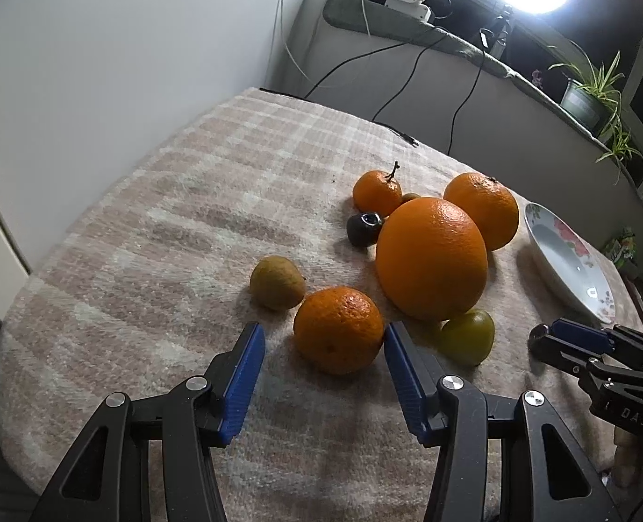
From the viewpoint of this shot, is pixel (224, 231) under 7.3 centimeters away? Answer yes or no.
No
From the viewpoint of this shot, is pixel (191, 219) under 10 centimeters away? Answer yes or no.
No
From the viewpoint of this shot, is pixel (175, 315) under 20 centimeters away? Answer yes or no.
Yes
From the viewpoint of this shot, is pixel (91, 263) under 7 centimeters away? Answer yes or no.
No
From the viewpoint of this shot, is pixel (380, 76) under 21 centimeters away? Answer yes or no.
No
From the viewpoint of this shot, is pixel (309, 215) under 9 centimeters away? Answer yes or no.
No
